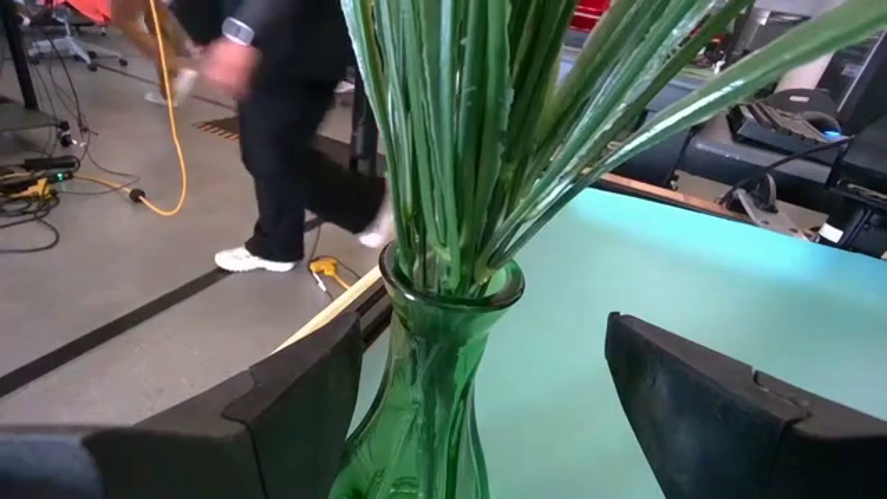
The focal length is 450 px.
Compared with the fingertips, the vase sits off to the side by 2.0 cm left.
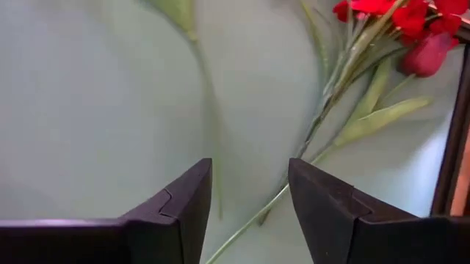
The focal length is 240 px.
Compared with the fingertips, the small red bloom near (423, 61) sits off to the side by 18.0 cm right.
